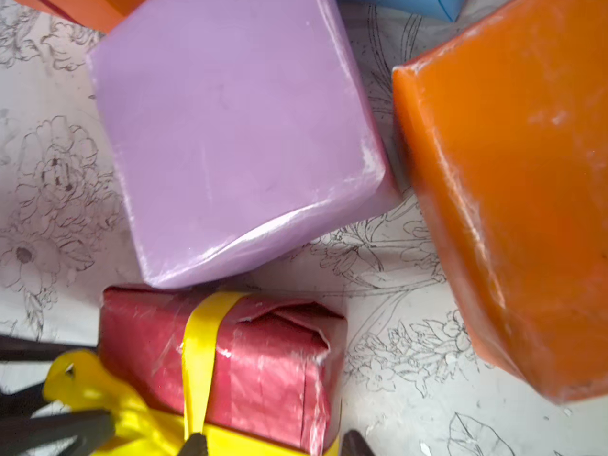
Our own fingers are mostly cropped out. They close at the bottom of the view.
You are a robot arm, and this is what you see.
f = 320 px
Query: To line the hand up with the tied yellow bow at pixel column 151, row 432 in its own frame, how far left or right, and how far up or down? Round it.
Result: Left 6 centimeters, down 6 centimeters
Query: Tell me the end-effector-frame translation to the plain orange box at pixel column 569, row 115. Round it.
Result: Right 10 centimeters, up 8 centimeters, forward 5 centimeters
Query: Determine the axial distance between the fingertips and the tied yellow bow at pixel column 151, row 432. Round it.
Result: 5 centimeters
